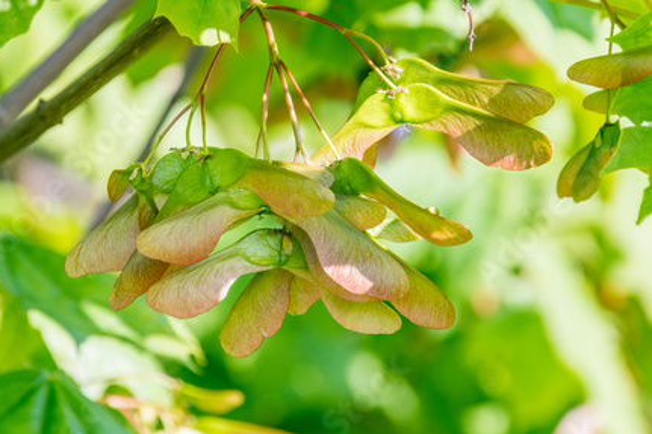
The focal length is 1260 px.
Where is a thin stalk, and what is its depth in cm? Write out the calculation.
Pixel: (283, 82)
Edges: (259, 5), (306, 161)
Span in the image = sqrt((306 - 259)^2 + (161 - 5)^2) = 163 px
Actual span: about 4.5 cm
Distance from the camera = focal length * actual span / span in the image = 1260 * 4.5 / 163 = 34.8 cm
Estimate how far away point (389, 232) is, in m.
0.336
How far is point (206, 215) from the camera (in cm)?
31.2
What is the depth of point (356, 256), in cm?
31.0
